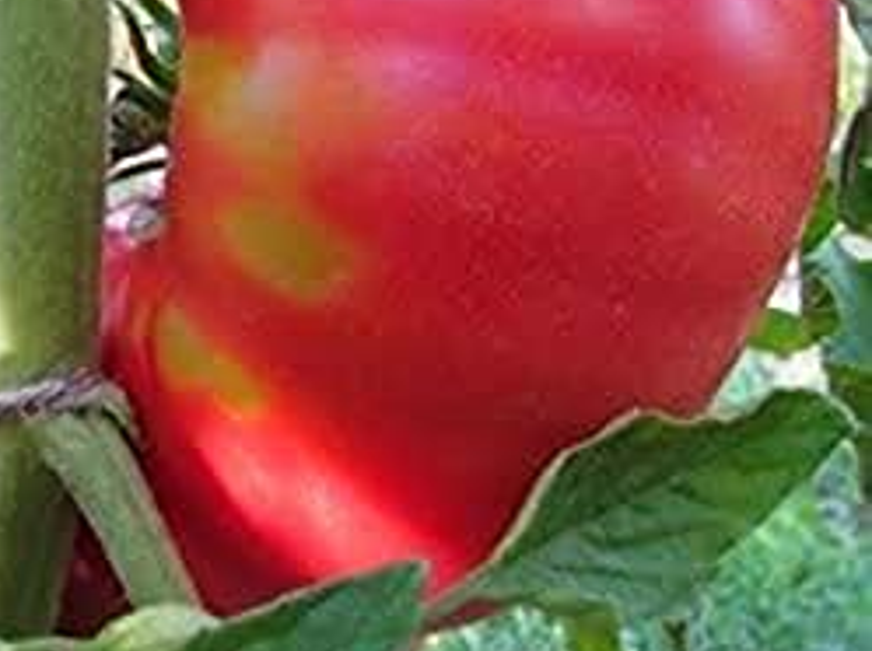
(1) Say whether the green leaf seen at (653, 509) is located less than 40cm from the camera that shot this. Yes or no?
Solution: No
